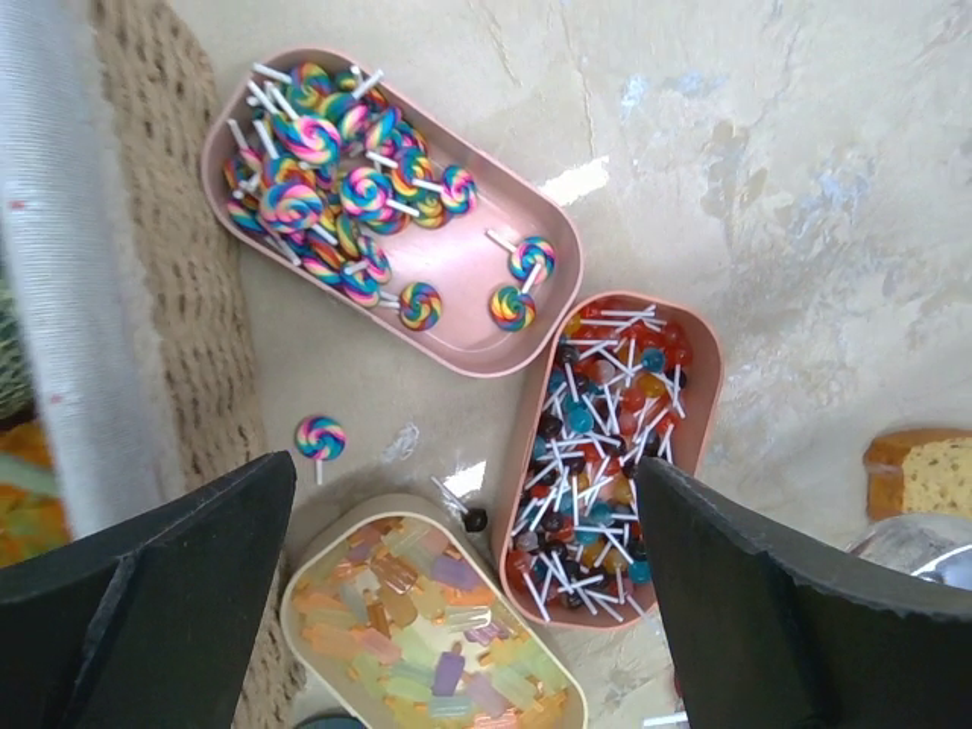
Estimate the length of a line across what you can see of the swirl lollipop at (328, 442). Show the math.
Actual span ~ 2.4 cm
Endpoints: (306, 455), (344, 433)
Span in pixels = sqrt((344 - 306)**2 + (455 - 433)**2) = 44 px
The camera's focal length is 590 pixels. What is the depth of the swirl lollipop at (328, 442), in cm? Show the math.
Depth = focal length * actual span / span in pixels = 590 * 2.4 / 44 = 32.2 cm
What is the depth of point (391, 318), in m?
0.327
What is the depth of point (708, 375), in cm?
33.8
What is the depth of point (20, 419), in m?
0.202
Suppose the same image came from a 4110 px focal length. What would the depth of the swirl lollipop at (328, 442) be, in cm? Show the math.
Depth = focal length * actual span / span in pixels = 4110 * 2.4 / 44 = 224.2 cm
